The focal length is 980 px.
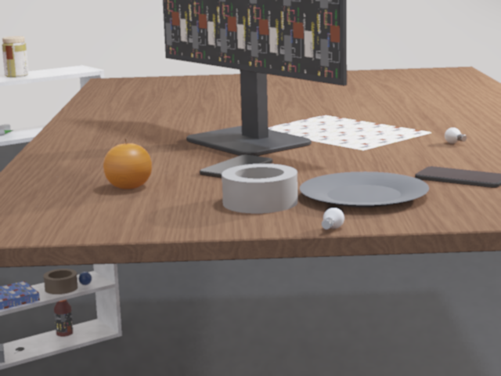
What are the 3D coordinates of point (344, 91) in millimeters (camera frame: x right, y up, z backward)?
(242, 248, -2511)

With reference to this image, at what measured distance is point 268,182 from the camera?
144.6cm

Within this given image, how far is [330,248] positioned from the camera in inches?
52.88

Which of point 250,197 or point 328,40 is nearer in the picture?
point 250,197

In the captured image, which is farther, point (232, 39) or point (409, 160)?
point (232, 39)

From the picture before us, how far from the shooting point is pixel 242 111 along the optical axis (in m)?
1.95

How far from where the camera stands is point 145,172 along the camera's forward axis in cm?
159.5

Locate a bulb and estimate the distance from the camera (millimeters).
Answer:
[454,135], 1860 millimeters

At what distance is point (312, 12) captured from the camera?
1.71 meters

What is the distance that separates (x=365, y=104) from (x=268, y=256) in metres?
1.04

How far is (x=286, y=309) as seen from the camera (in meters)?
3.34

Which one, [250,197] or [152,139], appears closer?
[250,197]

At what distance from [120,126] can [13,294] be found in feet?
3.41

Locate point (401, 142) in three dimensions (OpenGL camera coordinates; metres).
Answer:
(0.294, 0.087, -1.897)

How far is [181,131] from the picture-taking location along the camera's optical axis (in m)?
2.06

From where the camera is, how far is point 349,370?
2.87 metres

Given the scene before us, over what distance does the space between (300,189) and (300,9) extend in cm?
38.3

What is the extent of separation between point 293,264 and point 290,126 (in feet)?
5.77
